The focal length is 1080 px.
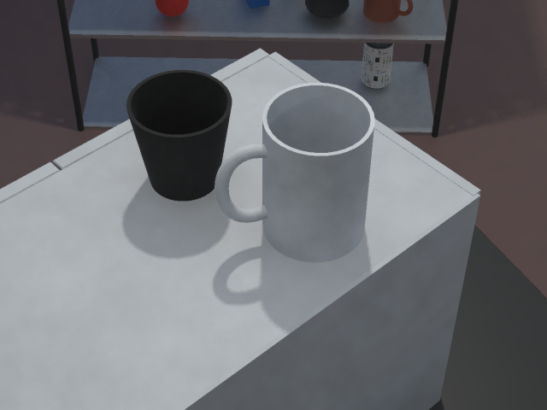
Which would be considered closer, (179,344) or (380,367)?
(179,344)

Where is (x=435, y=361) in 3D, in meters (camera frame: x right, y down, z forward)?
(0.145, 0.140, 0.969)

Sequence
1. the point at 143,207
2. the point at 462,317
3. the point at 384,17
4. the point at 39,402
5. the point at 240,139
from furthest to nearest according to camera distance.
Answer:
the point at 384,17 → the point at 462,317 → the point at 240,139 → the point at 143,207 → the point at 39,402

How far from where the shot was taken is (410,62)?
2567mm

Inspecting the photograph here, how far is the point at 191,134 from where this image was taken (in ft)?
2.535

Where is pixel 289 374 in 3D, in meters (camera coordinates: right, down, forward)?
(0.011, 0.122, 0.777)

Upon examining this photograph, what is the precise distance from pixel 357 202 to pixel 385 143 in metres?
0.131

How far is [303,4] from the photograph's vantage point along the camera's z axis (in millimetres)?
2300

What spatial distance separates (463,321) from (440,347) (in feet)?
0.495

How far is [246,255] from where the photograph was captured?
2.602 ft

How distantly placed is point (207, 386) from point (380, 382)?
0.237m

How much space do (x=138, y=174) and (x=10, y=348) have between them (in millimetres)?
185

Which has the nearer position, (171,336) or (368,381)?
(171,336)

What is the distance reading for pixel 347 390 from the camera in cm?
86.6

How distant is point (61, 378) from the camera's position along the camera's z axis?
0.715 m

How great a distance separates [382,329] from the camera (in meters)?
0.848

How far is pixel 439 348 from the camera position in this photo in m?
0.959
